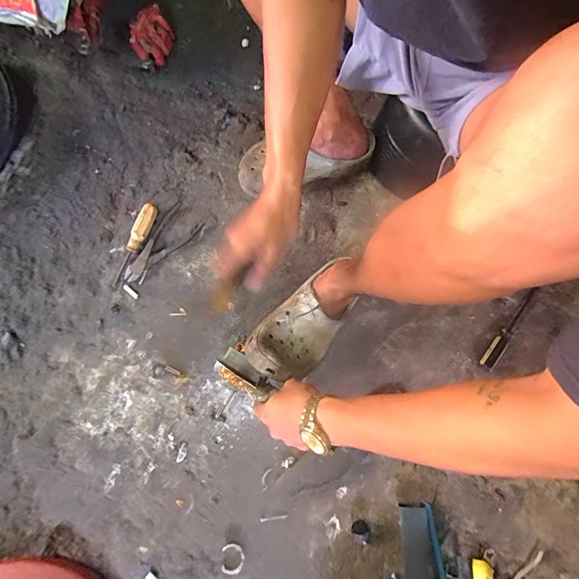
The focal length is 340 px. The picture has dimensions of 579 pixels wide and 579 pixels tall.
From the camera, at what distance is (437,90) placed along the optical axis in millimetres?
412

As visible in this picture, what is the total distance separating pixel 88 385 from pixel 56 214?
34.0cm

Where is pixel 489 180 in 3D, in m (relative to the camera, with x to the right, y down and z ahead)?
(0.093, -0.051, 0.157)

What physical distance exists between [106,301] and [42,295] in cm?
11.9

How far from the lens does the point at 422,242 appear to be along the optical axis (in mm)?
239

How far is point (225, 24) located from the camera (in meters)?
0.754

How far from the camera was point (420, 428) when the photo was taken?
0.950 feet

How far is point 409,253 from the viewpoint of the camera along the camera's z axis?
26.3cm

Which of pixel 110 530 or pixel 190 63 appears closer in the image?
pixel 110 530

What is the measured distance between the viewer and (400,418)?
0.313 metres

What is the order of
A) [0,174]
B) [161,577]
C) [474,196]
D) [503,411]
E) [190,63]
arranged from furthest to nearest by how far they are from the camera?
1. [190,63]
2. [0,174]
3. [161,577]
4. [503,411]
5. [474,196]

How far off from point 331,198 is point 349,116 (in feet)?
0.513

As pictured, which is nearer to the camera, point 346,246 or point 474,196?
point 474,196

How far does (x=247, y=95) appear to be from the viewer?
0.735 m

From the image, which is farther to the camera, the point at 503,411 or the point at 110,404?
the point at 110,404

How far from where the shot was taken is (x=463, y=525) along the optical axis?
1.711 feet

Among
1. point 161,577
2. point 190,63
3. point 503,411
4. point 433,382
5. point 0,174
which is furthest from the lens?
point 190,63

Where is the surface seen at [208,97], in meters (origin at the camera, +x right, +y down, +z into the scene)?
(-0.178, -0.420, 0.741)

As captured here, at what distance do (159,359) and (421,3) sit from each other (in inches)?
22.51

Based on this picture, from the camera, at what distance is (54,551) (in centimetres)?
48.4

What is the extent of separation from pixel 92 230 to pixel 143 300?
0.179 m

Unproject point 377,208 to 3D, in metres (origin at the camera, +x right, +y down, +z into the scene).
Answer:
(0.179, -0.163, 0.683)

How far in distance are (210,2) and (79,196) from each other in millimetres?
527
